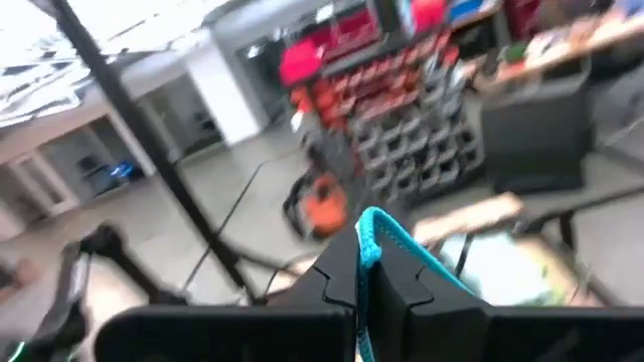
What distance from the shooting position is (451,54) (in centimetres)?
222.1

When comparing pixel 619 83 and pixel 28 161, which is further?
pixel 28 161

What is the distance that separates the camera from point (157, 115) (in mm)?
5955

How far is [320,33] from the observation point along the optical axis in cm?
423.9

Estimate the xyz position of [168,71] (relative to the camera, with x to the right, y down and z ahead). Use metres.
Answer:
(-2.714, -1.955, 5.667)

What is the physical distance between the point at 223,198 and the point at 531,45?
3.881 meters

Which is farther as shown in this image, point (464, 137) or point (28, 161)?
point (28, 161)

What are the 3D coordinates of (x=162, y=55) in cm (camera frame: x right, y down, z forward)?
(-277.3, -220.1, 556.8)

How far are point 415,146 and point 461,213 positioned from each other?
1551 millimetres

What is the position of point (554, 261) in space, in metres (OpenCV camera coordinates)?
(0.481, 0.164, 0.667)

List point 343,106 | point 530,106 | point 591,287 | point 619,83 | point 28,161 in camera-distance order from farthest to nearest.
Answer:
point 28,161 > point 619,83 > point 343,106 > point 530,106 > point 591,287

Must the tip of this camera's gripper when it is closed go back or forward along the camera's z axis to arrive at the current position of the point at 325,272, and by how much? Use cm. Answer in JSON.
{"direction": "back", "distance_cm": 3.8}

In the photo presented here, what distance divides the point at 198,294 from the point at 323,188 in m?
1.444

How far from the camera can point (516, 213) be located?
0.816m

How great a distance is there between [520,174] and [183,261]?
323.3 cm

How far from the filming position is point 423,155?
2464 millimetres

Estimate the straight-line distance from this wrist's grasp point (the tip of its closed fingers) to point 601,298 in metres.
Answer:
0.681

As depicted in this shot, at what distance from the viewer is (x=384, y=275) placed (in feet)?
0.235

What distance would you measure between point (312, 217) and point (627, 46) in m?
2.700

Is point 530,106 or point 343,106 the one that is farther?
point 343,106

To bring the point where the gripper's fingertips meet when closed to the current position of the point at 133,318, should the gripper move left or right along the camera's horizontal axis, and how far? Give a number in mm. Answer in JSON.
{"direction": "left", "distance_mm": 31}

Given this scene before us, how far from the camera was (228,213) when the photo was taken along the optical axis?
405.0 centimetres

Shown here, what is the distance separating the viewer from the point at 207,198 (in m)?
4.857

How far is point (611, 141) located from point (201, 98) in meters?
5.808

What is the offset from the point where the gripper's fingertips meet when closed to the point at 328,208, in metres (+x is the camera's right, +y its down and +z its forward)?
(0.033, 0.184, 2.475)

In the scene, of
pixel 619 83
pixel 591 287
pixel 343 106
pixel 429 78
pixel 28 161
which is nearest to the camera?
pixel 591 287

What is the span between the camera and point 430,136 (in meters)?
2.393
